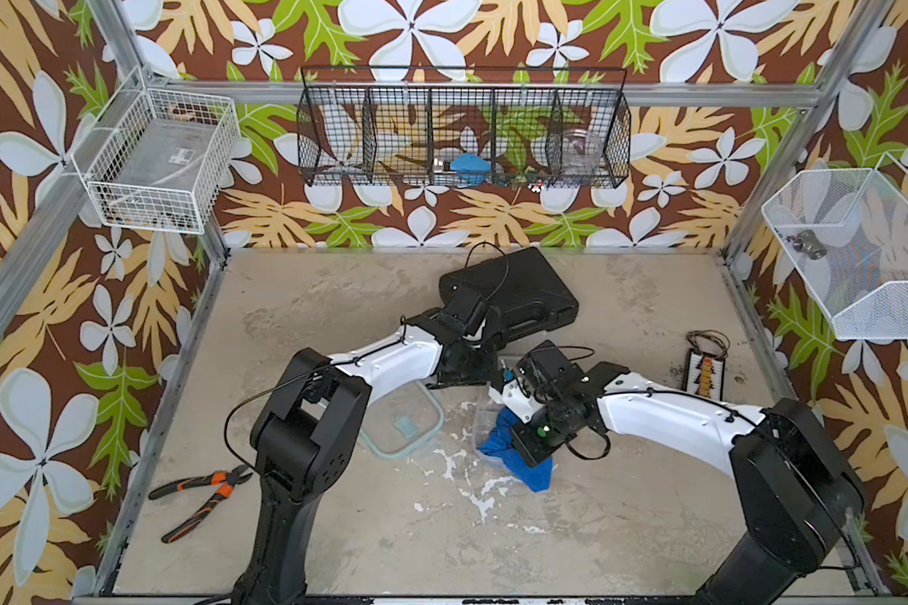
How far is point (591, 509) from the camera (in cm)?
87.2
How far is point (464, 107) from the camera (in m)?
0.95
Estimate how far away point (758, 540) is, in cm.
50.0
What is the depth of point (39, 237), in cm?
67.5
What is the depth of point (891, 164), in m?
0.80
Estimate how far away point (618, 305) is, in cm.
113.6
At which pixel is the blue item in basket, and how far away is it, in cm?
(471, 168), 95.6 cm
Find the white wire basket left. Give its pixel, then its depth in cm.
(164, 159), 87.0 cm
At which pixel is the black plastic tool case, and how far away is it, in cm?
(505, 296), 106.1 cm
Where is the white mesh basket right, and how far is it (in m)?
(894, 265), 0.807 m
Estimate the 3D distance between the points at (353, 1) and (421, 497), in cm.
80.3
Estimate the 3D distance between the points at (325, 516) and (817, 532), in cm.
67.1
